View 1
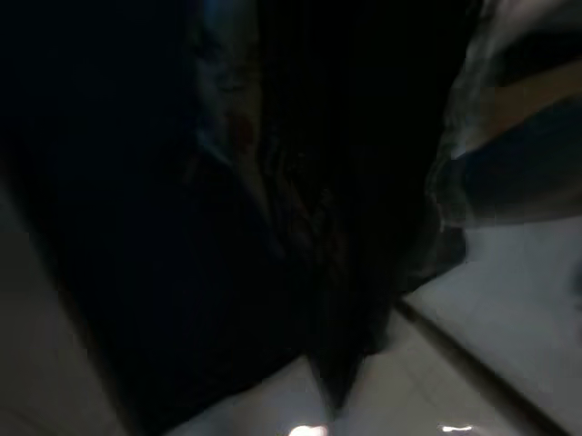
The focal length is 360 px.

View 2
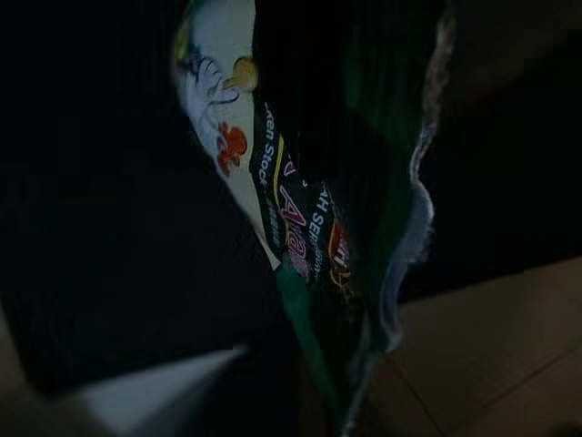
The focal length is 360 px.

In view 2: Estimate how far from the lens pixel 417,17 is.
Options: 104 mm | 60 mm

60 mm

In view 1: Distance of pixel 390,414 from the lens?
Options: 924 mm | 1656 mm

924 mm

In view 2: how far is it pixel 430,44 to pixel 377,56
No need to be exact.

9 mm.

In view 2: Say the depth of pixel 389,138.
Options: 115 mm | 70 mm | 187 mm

70 mm

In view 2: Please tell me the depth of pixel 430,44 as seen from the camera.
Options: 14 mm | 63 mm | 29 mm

63 mm

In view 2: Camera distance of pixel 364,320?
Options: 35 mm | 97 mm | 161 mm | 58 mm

97 mm

